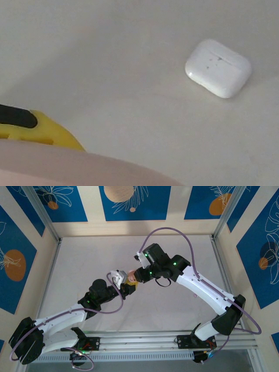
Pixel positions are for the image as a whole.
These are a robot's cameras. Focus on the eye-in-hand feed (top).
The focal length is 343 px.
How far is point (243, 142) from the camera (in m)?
0.324
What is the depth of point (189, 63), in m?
0.335
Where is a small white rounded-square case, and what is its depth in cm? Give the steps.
Position in the image: (217, 67)
Opposite edges: (193, 51), (243, 84)
Apparent size = √((243 − 193)² + (84 − 51)²) = 60 px
Physical size ≈ 5.7 cm
Distance = focal length × physical size / apparent size = 343 × 5.7 / 60 = 32.6 cm
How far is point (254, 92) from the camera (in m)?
0.329
